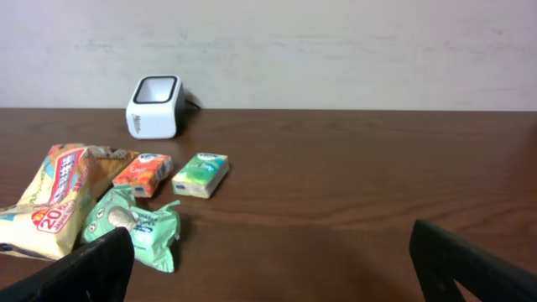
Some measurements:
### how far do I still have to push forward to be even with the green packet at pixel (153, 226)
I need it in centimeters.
around 13.7 cm

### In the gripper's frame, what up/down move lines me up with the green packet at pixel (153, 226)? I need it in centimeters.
down 10.7 cm

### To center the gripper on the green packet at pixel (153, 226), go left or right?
left

